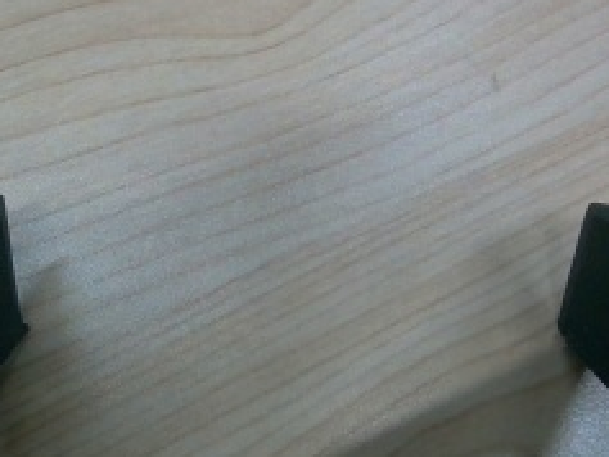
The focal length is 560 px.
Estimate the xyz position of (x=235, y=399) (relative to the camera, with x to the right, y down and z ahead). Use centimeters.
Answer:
(-1.2, 2.8, 9.2)

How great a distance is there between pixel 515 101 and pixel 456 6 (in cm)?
2.7

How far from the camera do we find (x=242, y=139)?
11.0cm

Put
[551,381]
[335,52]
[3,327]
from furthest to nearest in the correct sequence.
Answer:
1. [335,52]
2. [551,381]
3. [3,327]

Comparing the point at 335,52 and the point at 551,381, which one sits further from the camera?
the point at 335,52

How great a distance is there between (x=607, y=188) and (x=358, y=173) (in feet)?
0.16

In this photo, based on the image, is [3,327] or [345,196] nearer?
[3,327]

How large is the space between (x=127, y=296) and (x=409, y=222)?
0.05 m

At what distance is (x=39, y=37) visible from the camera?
0.373 ft

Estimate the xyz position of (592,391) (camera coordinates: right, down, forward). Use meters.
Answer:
(0.047, 0.027, 0.100)

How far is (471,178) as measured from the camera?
112 mm

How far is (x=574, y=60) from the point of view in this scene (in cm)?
12.6

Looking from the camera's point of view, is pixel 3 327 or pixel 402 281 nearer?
pixel 3 327

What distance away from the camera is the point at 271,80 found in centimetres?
11.6

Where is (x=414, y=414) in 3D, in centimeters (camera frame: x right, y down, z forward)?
(1.7, 3.0, 9.5)

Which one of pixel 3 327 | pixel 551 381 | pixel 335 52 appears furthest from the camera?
pixel 335 52

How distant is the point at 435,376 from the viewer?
0.10m

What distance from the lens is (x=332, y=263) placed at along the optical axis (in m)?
0.10

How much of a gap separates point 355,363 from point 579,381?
0.04m

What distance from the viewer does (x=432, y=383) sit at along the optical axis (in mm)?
97

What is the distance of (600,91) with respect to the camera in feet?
0.41

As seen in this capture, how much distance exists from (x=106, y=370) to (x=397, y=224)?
2.28 inches

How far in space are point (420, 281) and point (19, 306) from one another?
0.07 meters
